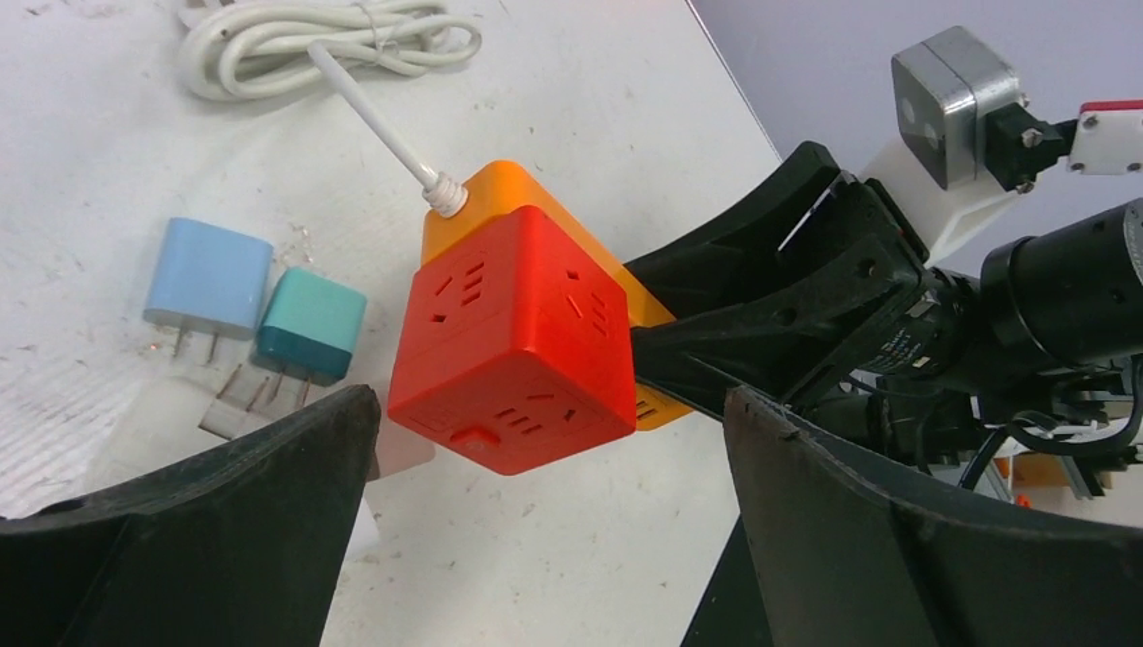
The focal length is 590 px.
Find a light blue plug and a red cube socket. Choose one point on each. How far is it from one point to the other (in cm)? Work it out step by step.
Light blue plug: at (208, 283), depth ~ 24.5 cm
Red cube socket: at (514, 371), depth ~ 16.0 cm
Gap in the image plane ~ 14.1 cm
Depth gap = 24.5 - 16.0 = 8.5 cm
Straight-line distance = sqrt(gap in the image plane**2 + depth gap**2) = sqrt(14.1**2 + 8.5**2) = 16.5 cm
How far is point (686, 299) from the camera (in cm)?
28.2
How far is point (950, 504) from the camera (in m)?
0.074
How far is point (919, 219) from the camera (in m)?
0.221
